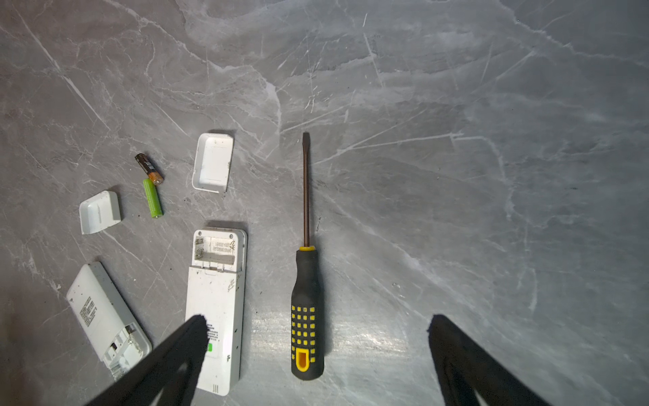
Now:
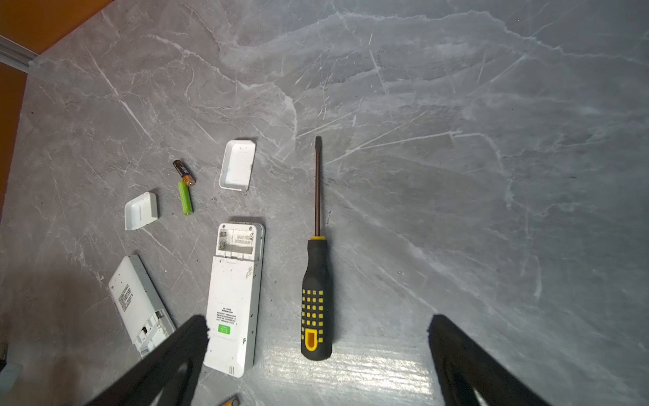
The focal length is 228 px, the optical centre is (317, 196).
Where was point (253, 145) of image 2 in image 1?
[230, 140]
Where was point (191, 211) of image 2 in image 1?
[160, 214]
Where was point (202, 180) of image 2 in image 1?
[172, 178]
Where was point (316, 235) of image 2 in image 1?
[306, 246]
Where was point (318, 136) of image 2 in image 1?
[306, 132]
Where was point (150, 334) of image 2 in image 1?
[121, 350]
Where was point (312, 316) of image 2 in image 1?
[303, 334]
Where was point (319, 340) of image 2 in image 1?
[311, 360]
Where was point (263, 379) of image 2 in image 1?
[250, 393]
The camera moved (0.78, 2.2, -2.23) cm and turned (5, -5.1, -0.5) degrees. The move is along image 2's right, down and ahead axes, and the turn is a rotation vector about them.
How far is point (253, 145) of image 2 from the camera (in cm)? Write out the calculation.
Match in image 1: (230, 140)
Lens distortion: small
Without the rotation = (230, 140) rotated by (-5, 5.1, 0.5) degrees = (254, 161)
Disparity in y = 161 − 145 = 16 px
Pixels from centre = 161 − 196 = -35 px
Depth = (focal length × move down − pixels from centre × move ahead) / disparity = (228 × 2.2 − (-35) × (-2.23)) / 16 = (501.6 − 78.05) / 16 = 423.55 / 16 = 26.5 cm
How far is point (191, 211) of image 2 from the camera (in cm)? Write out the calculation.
Match in image 1: (160, 214)
Lens distortion: small
Without the rotation = (160, 214) rotated by (-5, 5.1, 0.5) degrees = (187, 231)
Disparity in y = 231 − 211 = 20 px
Pixels from centre = 231 − 196 = 35 px
Depth = (focal length × move down − pixels from centre × move ahead) / disparity = (228 × 2.2 − 35 × (-2.23)) / 20 = (501.6 − (-78.05)) / 20 = 579.65 / 20 = 29.0 cm
